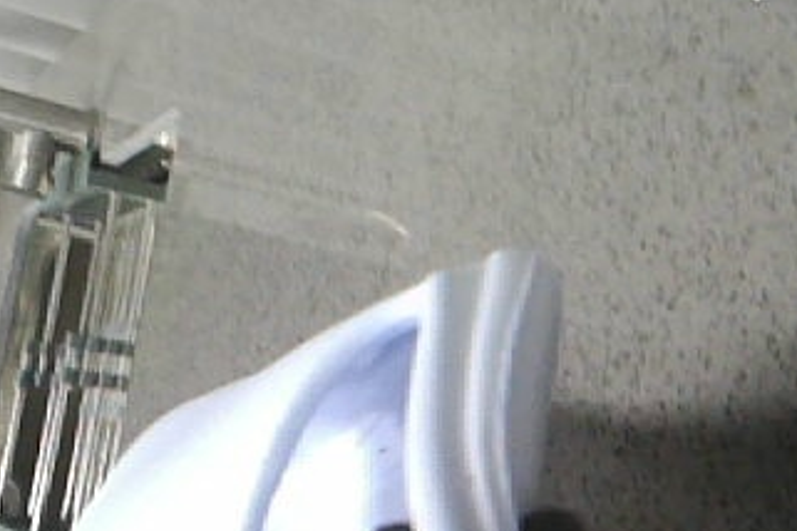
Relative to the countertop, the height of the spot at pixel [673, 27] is 0.0cm.
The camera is 22.9cm above the countertop.
